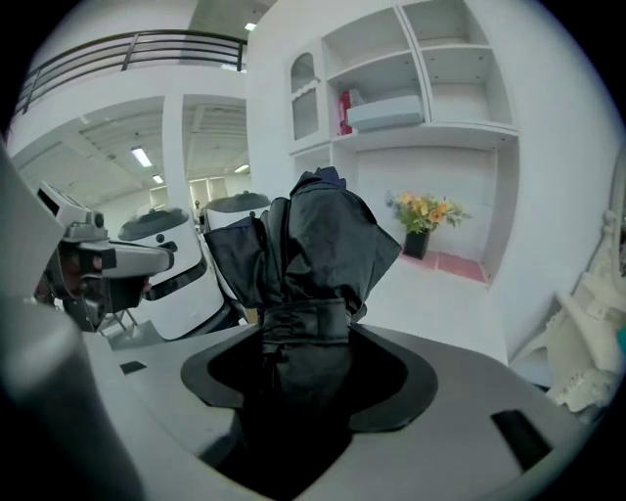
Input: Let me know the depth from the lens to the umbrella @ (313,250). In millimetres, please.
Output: 89 mm.
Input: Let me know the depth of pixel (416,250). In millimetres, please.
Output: 539 mm.
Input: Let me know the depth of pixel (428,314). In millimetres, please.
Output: 305 mm.
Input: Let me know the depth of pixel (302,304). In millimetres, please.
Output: 83 mm.
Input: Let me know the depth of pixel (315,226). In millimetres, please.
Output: 92 mm.
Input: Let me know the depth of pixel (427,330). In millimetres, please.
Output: 266 mm.
